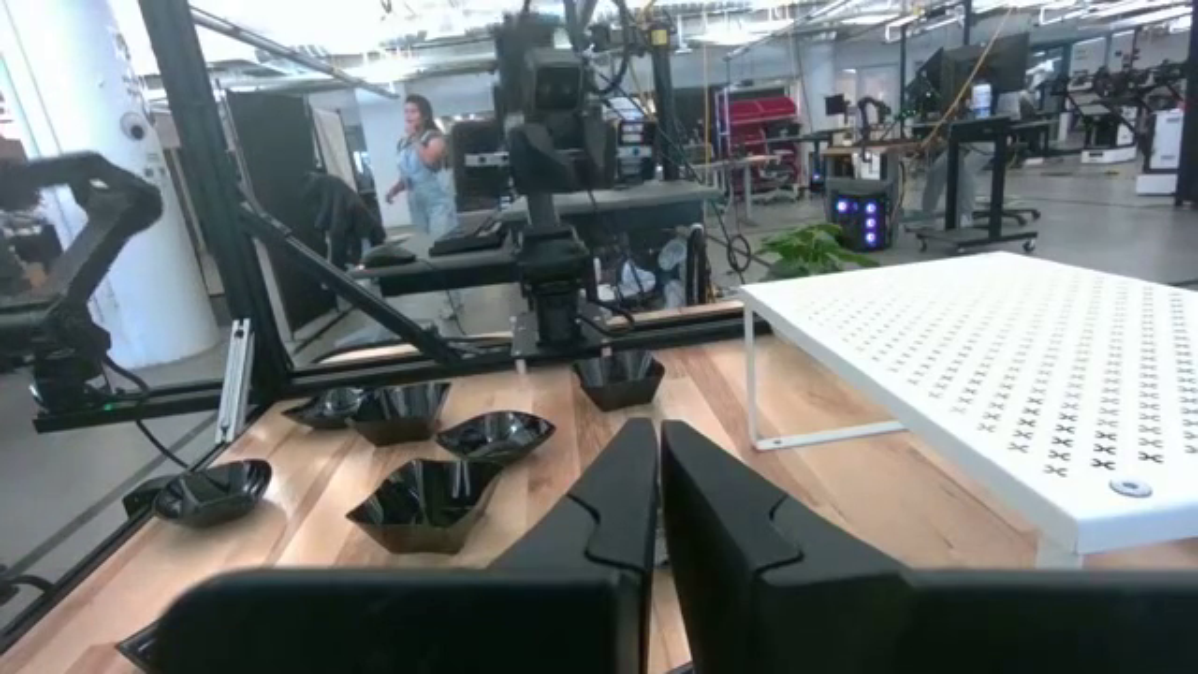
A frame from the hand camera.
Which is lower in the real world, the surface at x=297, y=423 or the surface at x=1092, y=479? the surface at x=297, y=423
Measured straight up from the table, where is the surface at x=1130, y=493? 139 millimetres
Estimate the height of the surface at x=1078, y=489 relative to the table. 139 millimetres
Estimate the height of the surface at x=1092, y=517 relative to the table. 139 millimetres
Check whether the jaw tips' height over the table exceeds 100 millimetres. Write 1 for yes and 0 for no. 1
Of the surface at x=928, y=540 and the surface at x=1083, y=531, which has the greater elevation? the surface at x=1083, y=531
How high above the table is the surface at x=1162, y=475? 140 millimetres
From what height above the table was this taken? 255 millimetres
